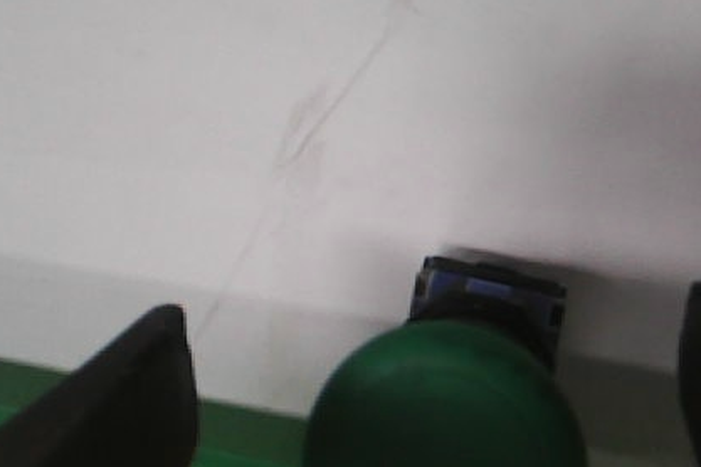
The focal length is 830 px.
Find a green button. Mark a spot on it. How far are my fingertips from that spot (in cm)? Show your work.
Where the fingertips would meet: at (449, 358), depth ≈ 11.7 cm
Green button: at (446, 444), depth ≈ 11.2 cm
Forward = object depth − fingertip depth = 11.2 − 11.7 = -0.5 cm
Right of the fingertips ≈ -0.1 cm
Down from the fingertips ≈ 1.0 cm
Distance = √(forward² + right² + down²) = √((-0.5)² + (-0.1)² + 1.0²) = 1.1 cm
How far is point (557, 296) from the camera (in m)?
0.171
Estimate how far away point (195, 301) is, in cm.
19.7
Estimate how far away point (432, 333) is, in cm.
11.5
